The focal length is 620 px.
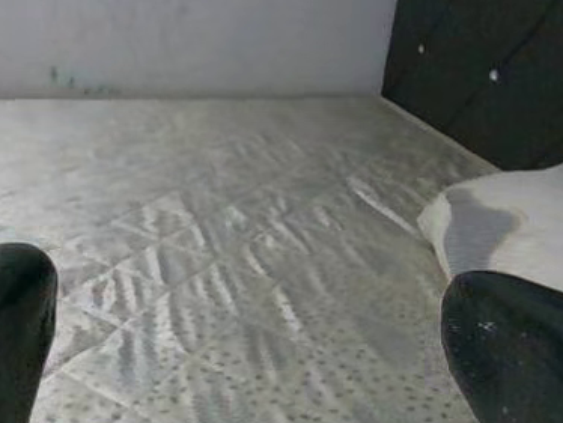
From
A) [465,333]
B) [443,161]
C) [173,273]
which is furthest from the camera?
[443,161]

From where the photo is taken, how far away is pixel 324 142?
1.341 metres

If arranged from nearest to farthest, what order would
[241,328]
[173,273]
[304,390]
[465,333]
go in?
[465,333]
[304,390]
[241,328]
[173,273]

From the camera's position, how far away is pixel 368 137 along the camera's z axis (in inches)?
54.62

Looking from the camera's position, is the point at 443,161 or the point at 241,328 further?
the point at 443,161

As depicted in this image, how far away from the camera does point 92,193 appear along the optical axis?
988mm

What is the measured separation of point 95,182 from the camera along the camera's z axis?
3.367 ft

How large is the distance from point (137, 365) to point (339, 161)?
2.349 ft

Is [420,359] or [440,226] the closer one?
[420,359]

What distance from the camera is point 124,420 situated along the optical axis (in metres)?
0.553

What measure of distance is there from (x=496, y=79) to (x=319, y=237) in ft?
1.906

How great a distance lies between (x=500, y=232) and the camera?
728mm

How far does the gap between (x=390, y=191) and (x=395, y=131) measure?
13.82 inches

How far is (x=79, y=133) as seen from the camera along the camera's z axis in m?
1.242

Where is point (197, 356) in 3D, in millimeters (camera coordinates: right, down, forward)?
(-91, 157, 652)

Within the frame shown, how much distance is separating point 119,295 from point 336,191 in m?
0.494

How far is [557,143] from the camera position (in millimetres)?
1142

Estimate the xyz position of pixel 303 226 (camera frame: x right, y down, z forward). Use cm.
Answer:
(3.2, 2.5, 96.6)

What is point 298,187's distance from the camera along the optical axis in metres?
1.109

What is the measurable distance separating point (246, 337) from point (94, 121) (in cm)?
80.4

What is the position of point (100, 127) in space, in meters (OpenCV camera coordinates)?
(-0.387, -0.179, 1.282)

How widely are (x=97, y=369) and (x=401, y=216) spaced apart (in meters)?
0.600

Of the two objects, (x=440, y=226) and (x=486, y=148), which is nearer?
(x=440, y=226)
